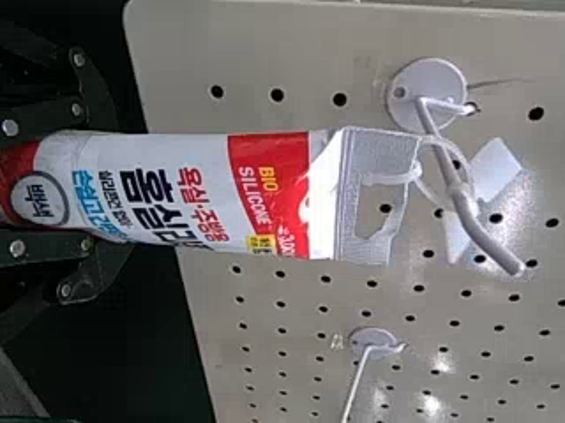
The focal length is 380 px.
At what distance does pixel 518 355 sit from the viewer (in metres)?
0.254

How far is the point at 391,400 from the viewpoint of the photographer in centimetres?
31.2

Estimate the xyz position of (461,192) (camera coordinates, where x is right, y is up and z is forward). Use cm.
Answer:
(4.9, 0.5, 10.2)

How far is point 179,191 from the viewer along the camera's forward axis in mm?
97

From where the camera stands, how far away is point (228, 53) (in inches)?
6.69

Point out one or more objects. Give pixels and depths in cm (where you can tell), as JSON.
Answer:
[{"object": "tag", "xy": [495, 166]}, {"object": "white-and-red tube", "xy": [186, 192], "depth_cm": 9.7}, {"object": "hook", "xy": [429, 94], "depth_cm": 16.2}]

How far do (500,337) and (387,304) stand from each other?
81 mm

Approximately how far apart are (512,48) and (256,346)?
252 millimetres

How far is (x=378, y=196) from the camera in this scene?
198 millimetres

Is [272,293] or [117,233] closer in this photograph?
[117,233]

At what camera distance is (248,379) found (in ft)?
1.069

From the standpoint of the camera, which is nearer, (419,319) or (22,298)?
(22,298)

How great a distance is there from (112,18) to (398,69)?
0.136m

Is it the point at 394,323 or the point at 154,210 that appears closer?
the point at 154,210

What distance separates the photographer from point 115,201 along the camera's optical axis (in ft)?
0.334

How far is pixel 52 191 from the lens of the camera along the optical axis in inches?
4.13

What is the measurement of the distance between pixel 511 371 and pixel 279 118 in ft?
0.798

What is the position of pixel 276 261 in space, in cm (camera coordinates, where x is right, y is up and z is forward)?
(-0.3, -3.1, 23.9)
